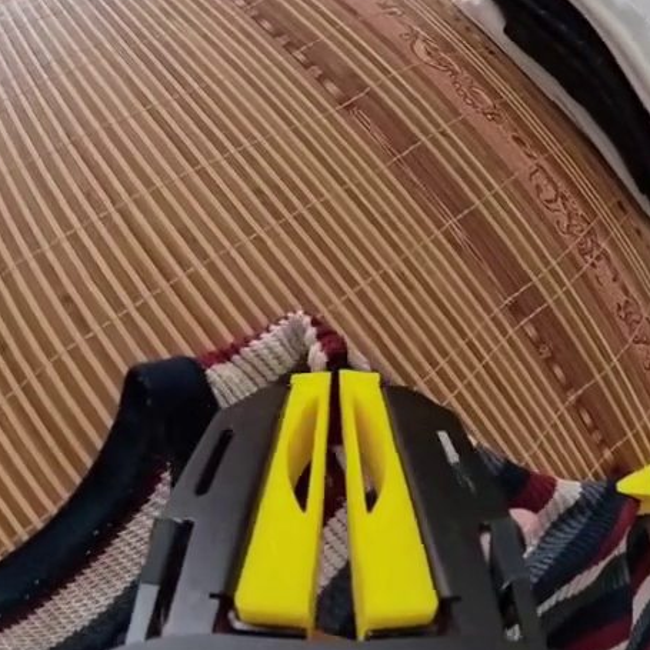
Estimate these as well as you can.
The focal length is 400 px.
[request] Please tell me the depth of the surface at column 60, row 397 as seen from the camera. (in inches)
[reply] 8.7 in
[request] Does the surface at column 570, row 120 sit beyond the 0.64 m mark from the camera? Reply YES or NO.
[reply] NO
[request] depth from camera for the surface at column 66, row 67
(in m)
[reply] 0.287 m
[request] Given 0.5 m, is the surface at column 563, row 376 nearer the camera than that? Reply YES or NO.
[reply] YES
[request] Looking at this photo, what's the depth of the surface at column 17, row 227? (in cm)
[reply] 23.9 cm
